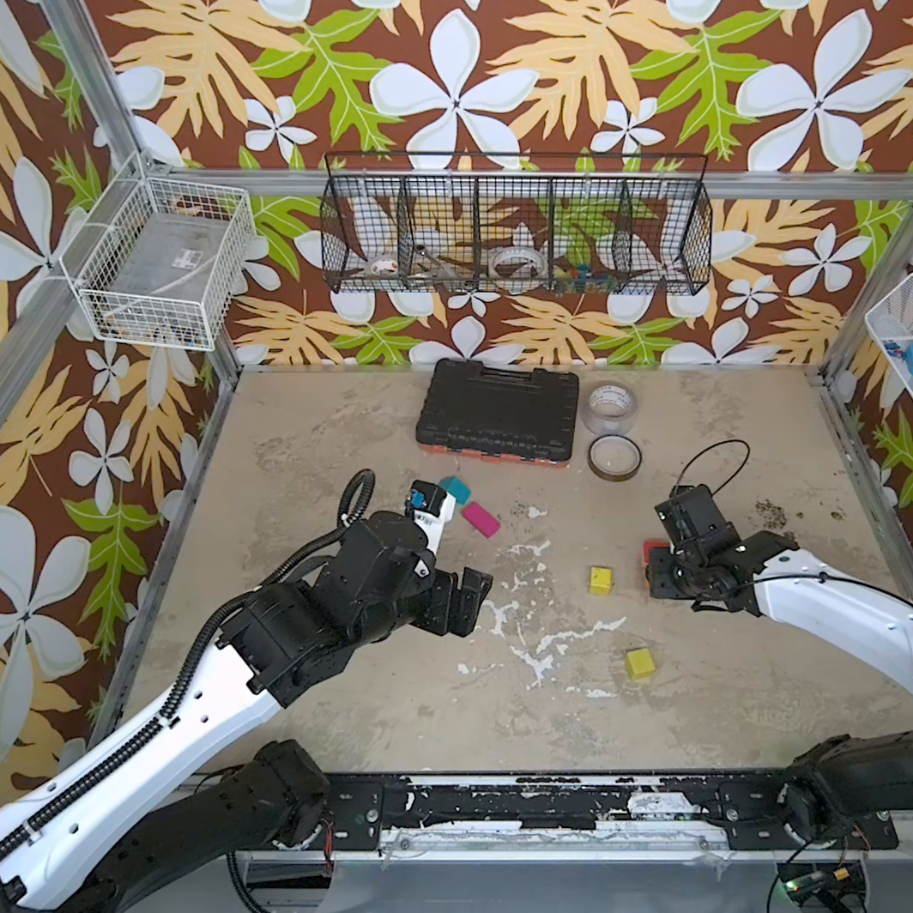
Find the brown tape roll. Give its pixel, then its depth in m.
(604, 477), 1.070 m
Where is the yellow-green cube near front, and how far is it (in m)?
(641, 664), 0.850 m
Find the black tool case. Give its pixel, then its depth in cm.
(468, 408), 111.0 cm
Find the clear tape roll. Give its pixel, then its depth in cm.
(609, 408), 116.5 cm
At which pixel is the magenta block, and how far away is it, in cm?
(485, 523), 101.0 cm
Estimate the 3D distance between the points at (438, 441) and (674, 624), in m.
0.469
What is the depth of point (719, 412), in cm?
116.8
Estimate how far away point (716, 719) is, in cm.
83.1
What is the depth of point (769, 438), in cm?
113.7
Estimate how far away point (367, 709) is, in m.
0.838
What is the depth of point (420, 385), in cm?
120.1
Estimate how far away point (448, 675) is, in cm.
86.3
